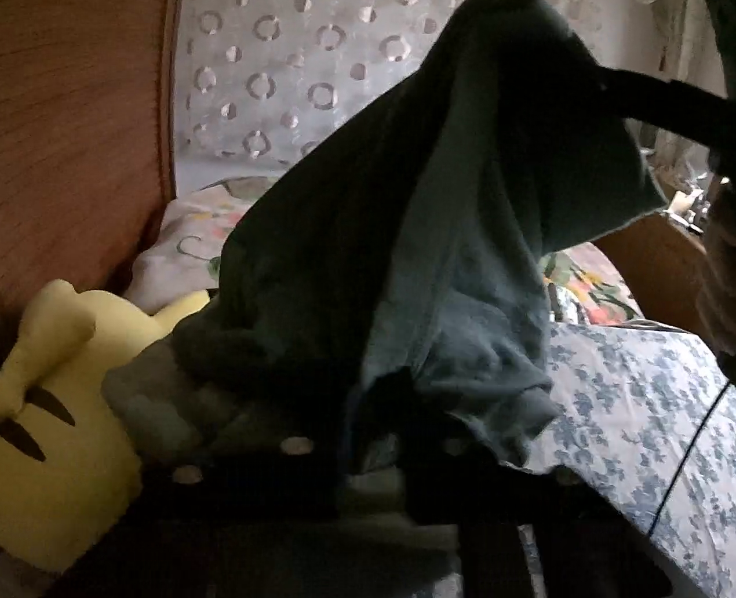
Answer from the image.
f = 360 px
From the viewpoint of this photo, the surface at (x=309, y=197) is 12.5cm away.
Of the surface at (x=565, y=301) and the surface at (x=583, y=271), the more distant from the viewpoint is the surface at (x=583, y=271).
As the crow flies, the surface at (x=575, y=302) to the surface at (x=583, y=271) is 47.1cm.
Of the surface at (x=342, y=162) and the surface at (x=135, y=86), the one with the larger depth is the surface at (x=135, y=86).
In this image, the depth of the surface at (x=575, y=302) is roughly 74.2cm.
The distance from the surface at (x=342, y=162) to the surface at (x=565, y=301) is 76.4cm.
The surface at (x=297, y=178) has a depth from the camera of 12.7cm.
